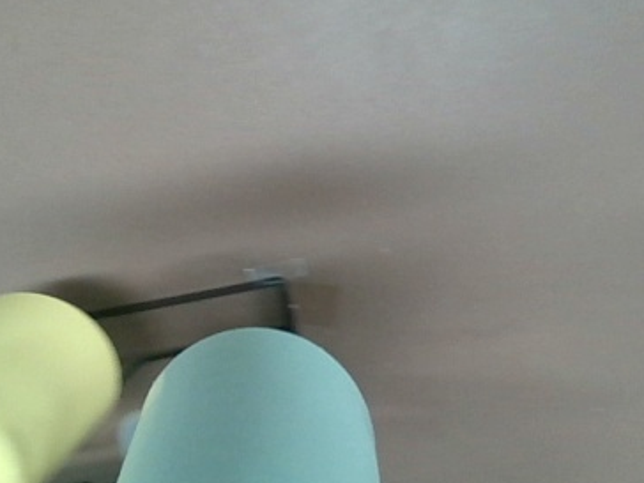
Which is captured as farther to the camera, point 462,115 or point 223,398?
point 462,115

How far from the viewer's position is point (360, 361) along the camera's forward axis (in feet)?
1.24

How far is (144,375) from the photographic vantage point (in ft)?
1.25

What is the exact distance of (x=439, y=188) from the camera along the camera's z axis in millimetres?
357

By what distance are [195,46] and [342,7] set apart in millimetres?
74

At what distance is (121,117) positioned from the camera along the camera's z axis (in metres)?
0.35

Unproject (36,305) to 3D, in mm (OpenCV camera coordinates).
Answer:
(-119, 26, 279)

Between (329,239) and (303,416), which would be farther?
(329,239)

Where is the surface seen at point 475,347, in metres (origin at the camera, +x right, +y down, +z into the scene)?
(0.084, 0.059, 0.376)

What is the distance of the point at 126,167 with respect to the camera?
0.36m

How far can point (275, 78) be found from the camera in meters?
0.35

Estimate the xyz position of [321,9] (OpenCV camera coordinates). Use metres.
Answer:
(-0.001, -0.111, 0.339)

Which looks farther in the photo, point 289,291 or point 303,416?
point 289,291

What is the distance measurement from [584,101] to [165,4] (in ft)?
0.69

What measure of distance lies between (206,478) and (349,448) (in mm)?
38

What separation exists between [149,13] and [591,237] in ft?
0.82

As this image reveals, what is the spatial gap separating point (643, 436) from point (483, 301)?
0.12 metres

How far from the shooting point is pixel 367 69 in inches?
13.58

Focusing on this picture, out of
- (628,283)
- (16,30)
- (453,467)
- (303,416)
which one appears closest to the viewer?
(303,416)

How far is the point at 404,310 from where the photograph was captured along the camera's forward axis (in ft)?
1.22

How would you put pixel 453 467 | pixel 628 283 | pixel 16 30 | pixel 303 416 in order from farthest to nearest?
pixel 453 467
pixel 628 283
pixel 16 30
pixel 303 416

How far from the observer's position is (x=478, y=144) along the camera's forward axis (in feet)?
1.16

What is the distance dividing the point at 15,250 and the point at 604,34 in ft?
1.05
